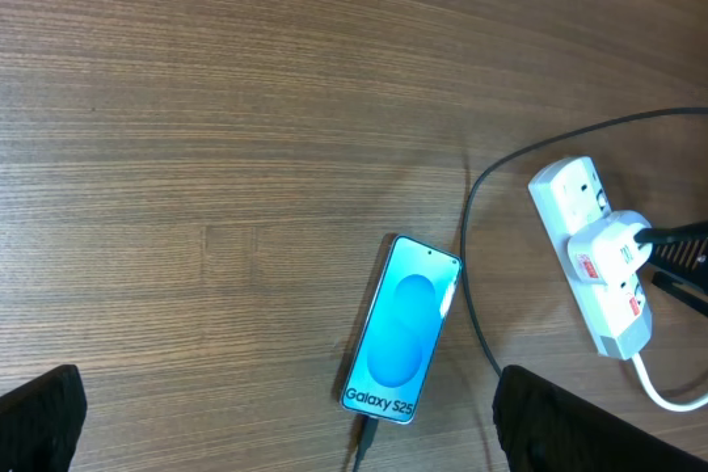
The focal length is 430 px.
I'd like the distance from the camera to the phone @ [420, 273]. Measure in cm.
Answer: 35.1 centimeters.
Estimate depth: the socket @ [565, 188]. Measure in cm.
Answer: 37.5 centimeters.
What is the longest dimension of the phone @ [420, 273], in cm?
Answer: 14.5 centimeters.
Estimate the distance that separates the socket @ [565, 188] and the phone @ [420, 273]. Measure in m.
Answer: 0.158 meters.
